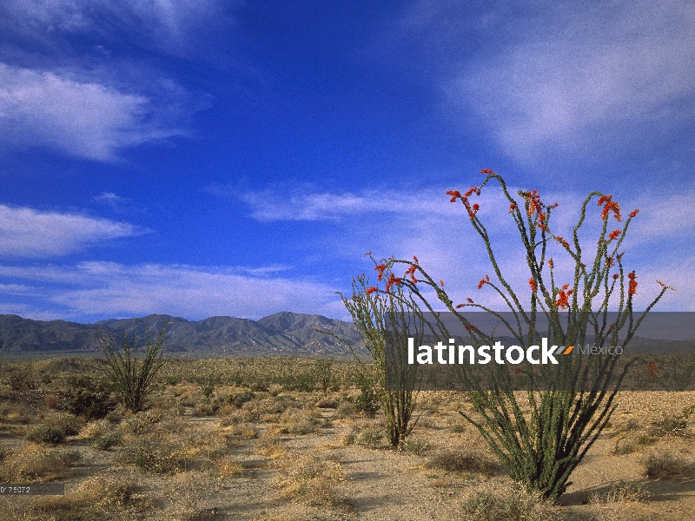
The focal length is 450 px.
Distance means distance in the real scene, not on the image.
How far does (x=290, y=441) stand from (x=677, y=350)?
121ft

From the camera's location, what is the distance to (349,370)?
3880 cm

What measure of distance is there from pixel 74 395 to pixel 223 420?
17.4 ft

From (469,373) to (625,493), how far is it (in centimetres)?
284

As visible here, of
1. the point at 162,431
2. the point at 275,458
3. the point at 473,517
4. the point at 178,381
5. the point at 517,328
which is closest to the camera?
the point at 473,517

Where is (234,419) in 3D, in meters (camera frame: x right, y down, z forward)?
(-3.72, 5.24, 14.78)

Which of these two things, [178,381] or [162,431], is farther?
[178,381]

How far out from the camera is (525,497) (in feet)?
19.4

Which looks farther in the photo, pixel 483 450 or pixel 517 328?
pixel 483 450

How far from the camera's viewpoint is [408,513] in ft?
21.1

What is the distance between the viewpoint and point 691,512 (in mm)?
6161

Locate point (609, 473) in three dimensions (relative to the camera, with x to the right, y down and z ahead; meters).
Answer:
(4.87, 3.97, 8.34)

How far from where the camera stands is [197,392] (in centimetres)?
2424

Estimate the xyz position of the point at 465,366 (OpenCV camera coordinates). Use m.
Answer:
(1.86, 1.68, 7.09)

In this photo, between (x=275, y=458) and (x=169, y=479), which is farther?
(x=275, y=458)

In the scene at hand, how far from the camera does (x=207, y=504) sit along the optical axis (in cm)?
677

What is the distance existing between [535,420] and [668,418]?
24.3 ft

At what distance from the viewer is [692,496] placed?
682 cm

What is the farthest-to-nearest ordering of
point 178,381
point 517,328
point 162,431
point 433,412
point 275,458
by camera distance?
point 178,381, point 433,412, point 162,431, point 275,458, point 517,328

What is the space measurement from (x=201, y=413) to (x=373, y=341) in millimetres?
9303

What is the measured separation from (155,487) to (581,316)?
287 inches

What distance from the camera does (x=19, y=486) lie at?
24.4 feet

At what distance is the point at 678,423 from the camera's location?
35.4 ft
